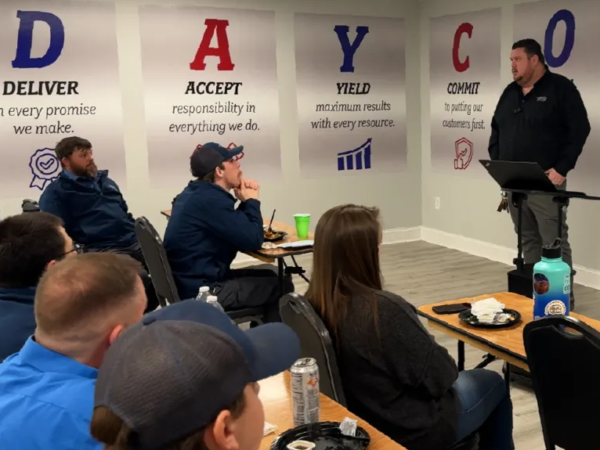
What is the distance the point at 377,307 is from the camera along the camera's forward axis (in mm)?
1908

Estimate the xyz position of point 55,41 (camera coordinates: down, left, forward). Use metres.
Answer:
(-1.56, 2.07, 5.59)

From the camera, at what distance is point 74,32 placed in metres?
5.65

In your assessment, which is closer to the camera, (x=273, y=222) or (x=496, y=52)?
(x=273, y=222)

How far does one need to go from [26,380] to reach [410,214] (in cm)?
638

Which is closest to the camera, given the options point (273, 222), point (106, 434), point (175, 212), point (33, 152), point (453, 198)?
point (106, 434)

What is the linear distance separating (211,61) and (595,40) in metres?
3.35

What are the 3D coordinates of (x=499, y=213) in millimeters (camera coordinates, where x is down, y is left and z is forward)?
(-114, -1934, 6376)

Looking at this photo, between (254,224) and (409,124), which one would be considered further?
(409,124)

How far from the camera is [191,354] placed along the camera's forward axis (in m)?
0.87

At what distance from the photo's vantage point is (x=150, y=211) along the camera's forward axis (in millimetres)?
6153

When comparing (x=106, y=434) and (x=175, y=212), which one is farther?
(x=175, y=212)

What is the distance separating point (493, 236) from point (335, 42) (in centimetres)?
254

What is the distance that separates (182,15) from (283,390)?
485 centimetres

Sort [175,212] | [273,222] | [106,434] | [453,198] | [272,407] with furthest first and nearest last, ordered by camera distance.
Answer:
[453,198] > [273,222] > [175,212] > [272,407] > [106,434]

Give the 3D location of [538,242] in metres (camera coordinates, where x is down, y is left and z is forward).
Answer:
(0.13, -1.78, 4.90)

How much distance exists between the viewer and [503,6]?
6.07 m

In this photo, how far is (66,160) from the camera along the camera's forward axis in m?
4.26

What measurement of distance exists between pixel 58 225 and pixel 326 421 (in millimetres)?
1123

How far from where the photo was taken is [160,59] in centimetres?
601

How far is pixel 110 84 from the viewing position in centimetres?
586

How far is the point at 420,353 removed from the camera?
189 cm

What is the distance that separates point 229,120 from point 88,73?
4.40 ft
